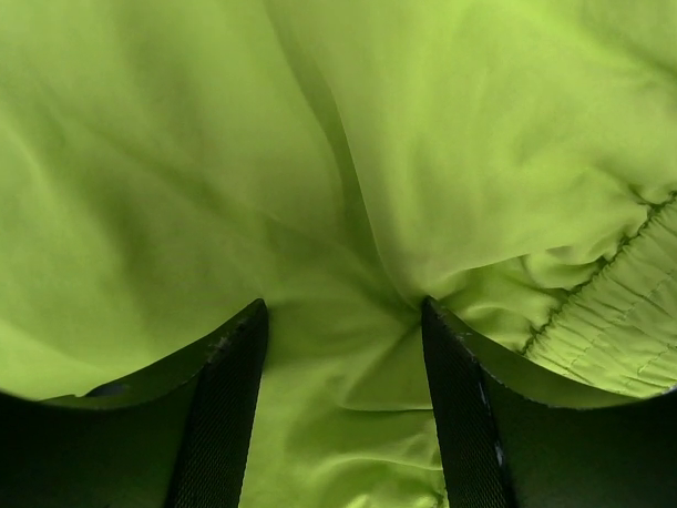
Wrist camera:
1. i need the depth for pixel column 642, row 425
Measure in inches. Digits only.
1.6
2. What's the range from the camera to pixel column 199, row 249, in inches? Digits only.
5.2
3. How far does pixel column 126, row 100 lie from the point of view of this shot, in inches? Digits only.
4.6
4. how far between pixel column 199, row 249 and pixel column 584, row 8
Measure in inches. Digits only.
5.0
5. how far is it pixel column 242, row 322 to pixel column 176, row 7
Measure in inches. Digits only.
3.3
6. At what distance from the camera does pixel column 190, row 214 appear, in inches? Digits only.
5.1
